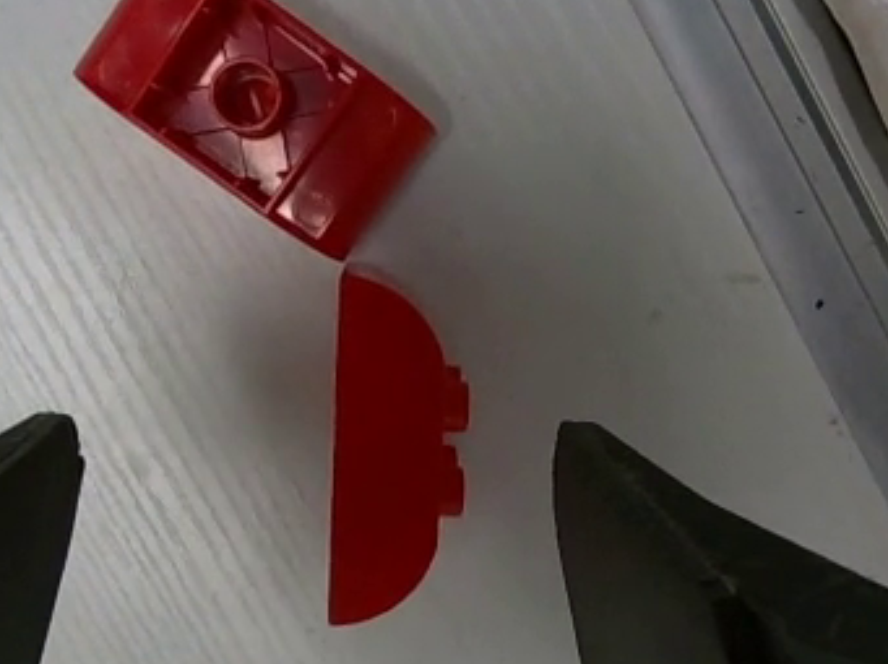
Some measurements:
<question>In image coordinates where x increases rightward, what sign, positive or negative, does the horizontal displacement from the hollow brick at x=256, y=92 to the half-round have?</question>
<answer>positive</answer>
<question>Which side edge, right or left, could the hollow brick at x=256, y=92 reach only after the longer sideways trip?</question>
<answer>right</answer>
